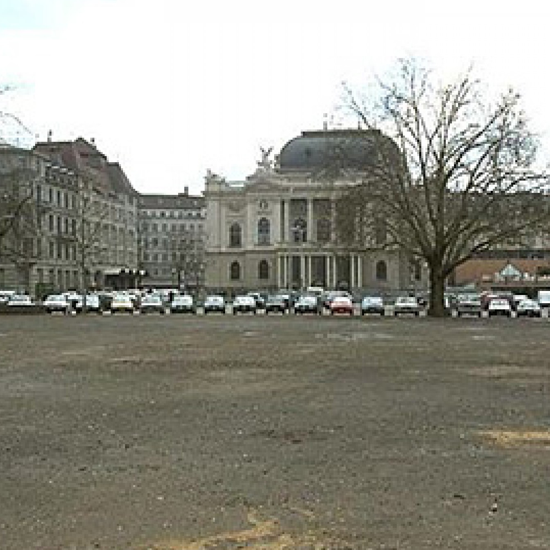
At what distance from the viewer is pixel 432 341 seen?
112 feet

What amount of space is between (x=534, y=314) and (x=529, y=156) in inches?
674

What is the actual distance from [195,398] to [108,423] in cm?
304

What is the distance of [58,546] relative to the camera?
7.41m

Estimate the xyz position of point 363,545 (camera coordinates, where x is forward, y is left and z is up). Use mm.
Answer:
(7333, -642, -1955)

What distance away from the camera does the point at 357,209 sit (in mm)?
58297

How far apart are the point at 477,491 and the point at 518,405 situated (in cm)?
677

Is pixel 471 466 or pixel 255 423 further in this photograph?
pixel 255 423

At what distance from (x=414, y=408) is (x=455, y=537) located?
7.72m

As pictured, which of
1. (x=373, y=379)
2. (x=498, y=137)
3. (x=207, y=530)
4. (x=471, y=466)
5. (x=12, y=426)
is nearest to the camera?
(x=207, y=530)

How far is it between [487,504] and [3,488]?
439cm

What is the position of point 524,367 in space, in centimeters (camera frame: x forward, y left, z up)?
(2266, -558, -208)

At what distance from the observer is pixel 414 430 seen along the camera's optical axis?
12852 millimetres

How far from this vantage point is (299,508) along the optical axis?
28.0ft

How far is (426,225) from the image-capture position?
60160 mm

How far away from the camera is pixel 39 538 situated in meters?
7.65

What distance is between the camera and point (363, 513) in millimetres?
8331

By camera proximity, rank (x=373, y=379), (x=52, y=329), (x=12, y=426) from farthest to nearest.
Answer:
(x=52, y=329)
(x=373, y=379)
(x=12, y=426)

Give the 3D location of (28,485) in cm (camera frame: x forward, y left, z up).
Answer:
(959, 230, -196)

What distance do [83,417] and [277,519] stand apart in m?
6.72

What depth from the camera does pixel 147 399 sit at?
646 inches

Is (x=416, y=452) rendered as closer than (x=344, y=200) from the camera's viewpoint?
Yes

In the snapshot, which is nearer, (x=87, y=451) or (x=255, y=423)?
(x=87, y=451)
